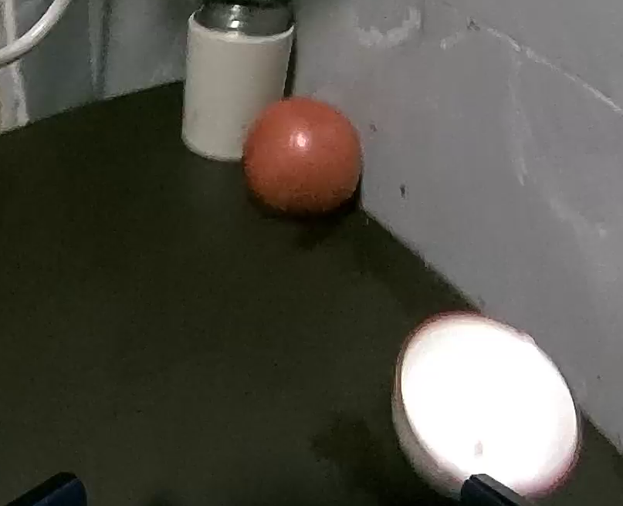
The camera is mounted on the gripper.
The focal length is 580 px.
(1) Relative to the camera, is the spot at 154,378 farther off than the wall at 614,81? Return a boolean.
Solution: true
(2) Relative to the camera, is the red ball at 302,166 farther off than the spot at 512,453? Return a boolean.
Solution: true
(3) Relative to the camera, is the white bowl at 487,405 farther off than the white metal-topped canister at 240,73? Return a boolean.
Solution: false
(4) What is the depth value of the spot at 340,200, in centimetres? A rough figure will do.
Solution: 34
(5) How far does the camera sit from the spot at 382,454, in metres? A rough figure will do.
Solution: 0.24
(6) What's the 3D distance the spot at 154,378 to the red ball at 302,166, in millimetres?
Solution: 141
